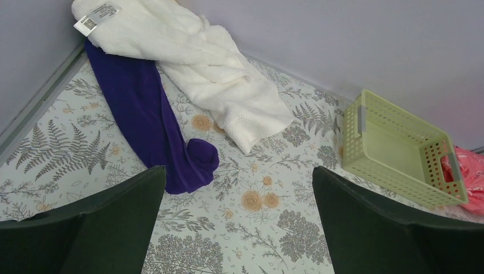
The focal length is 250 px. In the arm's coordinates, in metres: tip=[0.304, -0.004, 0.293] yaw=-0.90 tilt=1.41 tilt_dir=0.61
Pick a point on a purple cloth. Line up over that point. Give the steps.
Purple cloth: pixel (126, 75)
Where the gripper would land: (175, 238)
Offset right in the picture ≈ -0.133 m
Offset up in the picture ≈ 0.282 m
Picture right, in the arm's axes = (cos(yaw), sin(yaw)) = (cos(-0.90), sin(-0.90)) = (0.622, -0.783)
Picture up, in the arm's axes = (-sin(yaw), cos(yaw)) = (0.783, 0.622)
Move = offset right * picture right + offset up * picture up = -0.133 * (0.622, -0.783) + 0.282 * (0.783, 0.622) = (0.138, 0.280) m
Goal = tip + move = (0.304, -0.004) + (0.138, 0.280) = (0.442, 0.276) m
Length of the move = sqrt(0.138^2 + 0.280^2) = 0.312 m
Lined up already (within 0.02 m)? 0.312 >= 0.02, so no
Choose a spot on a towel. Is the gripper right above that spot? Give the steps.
Towel: pixel (155, 31)
Where the gripper would land: (175, 238)
Offset right in the picture ≈ -0.099 m
Offset up in the picture ≈ 0.359 m
Picture right, in the arm's axes = (cos(yaw), sin(yaw)) = (cos(-0.90), sin(-0.90)) = (0.622, -0.783)
Picture up, in the arm's axes = (-sin(yaw), cos(yaw)) = (0.783, 0.622)
Move = offset right * picture right + offset up * picture up = -0.099 * (0.622, -0.783) + 0.359 * (0.783, 0.622) = (0.220, 0.301) m
Goal = tip + move = (0.304, -0.004) + (0.220, 0.301) = (0.524, 0.297) m
Length of the move = sqrt(0.220^2 + 0.301^2) = 0.373 m
Lined up (within 0.02 m)? 0.373 >= 0.02, so no
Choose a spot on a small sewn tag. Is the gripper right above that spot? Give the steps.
Small sewn tag: pixel (86, 25)
Where the gripper would land: (175, 238)
Offset right in the picture ≈ -0.208 m
Offset up in the picture ≈ 0.325 m
Picture right, in the arm's axes = (cos(yaw), sin(yaw)) = (cos(-0.90), sin(-0.90)) = (0.622, -0.783)
Picture up, in the arm's axes = (-sin(yaw), cos(yaw)) = (0.783, 0.622)
Move = offset right * picture right + offset up * picture up = -0.208 * (0.622, -0.783) + 0.325 * (0.783, 0.622) = (0.125, 0.365) m
Goal = tip + move = (0.304, -0.004) + (0.125, 0.365) = (0.429, 0.361) m
Length of the move = sqrt(0.125^2 + 0.365^2) = 0.386 m
Lined up (within 0.02 m)? 0.386 >= 0.02, so no
